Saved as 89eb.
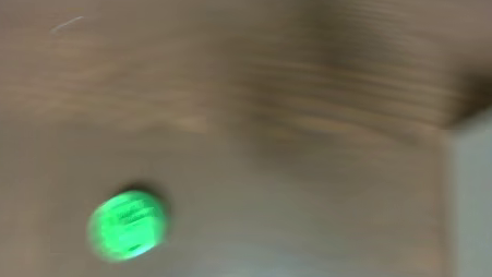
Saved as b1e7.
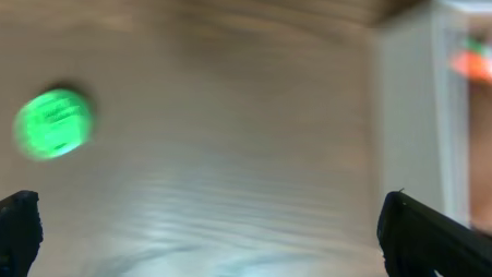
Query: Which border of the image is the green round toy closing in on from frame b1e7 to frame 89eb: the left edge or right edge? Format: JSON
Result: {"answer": "right edge"}
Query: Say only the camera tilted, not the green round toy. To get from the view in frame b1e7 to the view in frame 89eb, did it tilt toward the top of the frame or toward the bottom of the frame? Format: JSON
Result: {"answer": "toward the top of the frame"}
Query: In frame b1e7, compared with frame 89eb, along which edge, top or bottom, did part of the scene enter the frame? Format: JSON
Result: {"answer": "bottom"}
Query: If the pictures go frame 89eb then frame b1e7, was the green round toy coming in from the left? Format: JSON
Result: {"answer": "no"}
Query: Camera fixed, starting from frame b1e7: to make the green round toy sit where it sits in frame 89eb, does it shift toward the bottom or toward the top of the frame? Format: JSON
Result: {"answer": "toward the bottom"}
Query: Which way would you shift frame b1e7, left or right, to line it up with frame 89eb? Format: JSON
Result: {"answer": "right"}
